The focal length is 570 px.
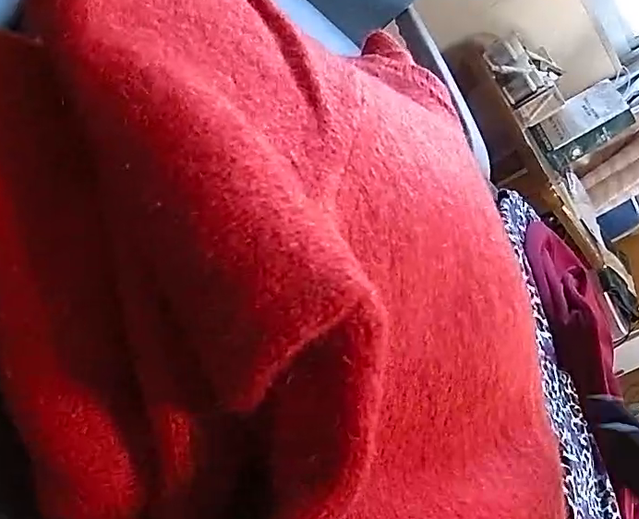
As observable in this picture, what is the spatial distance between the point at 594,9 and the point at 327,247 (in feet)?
5.913

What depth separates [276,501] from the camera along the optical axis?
90 mm

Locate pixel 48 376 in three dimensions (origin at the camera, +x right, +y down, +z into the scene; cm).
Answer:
(-5.1, 2.1, 9.5)

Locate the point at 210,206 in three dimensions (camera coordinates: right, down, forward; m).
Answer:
(-0.017, -0.008, 0.087)

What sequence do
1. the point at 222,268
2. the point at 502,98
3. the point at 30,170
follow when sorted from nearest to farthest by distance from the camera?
the point at 222,268
the point at 30,170
the point at 502,98

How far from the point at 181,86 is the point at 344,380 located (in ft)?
0.195

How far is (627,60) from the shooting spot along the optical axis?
1.643 metres

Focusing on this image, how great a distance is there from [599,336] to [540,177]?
756 mm

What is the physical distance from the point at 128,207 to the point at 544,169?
129.6 centimetres

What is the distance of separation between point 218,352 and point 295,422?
18 millimetres

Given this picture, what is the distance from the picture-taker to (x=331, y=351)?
0.088m

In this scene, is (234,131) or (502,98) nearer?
(234,131)

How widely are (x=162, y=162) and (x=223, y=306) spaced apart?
0.086 feet

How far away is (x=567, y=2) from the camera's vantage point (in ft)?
4.662

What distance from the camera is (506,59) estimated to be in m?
1.421

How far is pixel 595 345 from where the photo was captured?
0.531m

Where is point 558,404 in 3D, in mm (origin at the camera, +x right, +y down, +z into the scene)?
(212, 121, 452)

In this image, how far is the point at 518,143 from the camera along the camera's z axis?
1.288 meters

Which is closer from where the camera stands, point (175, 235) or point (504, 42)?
point (175, 235)

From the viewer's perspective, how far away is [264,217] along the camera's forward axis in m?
0.087

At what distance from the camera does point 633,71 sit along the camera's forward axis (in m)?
1.611

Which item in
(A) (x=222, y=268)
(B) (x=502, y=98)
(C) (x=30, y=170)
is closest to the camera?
(A) (x=222, y=268)

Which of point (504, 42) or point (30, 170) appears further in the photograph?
point (504, 42)
